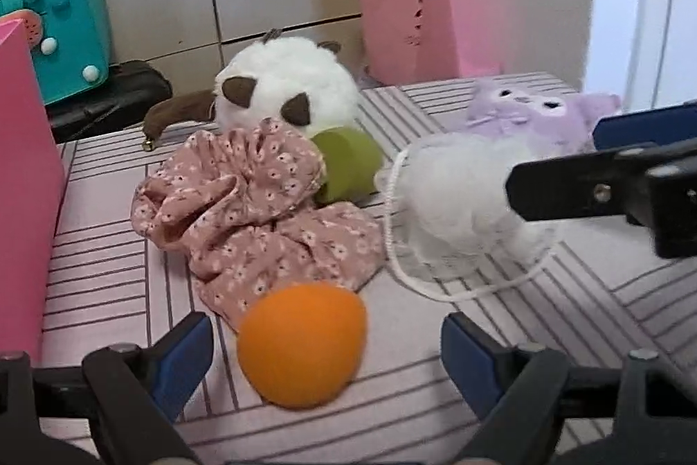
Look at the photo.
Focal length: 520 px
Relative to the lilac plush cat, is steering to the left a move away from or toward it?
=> Away from
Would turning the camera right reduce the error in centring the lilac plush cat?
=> Yes
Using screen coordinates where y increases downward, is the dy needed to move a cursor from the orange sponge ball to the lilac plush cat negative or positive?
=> Negative
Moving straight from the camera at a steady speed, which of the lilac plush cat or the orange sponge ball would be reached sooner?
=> The orange sponge ball
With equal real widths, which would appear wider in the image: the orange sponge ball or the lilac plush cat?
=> The orange sponge ball
